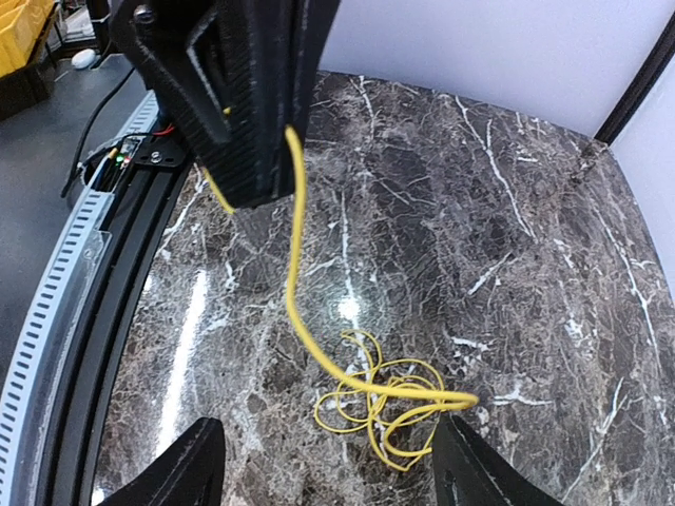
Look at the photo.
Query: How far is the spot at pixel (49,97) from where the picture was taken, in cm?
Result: The camera is 45.6 centimetres from the spot at pixel (49,97).
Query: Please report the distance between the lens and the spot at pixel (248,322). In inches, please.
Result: That's 12.2 inches.
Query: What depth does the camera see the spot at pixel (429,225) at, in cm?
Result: Roughly 38.8 centimetres.
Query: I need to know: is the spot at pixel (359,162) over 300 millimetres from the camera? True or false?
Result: True.
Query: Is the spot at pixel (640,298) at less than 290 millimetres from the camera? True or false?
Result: False.
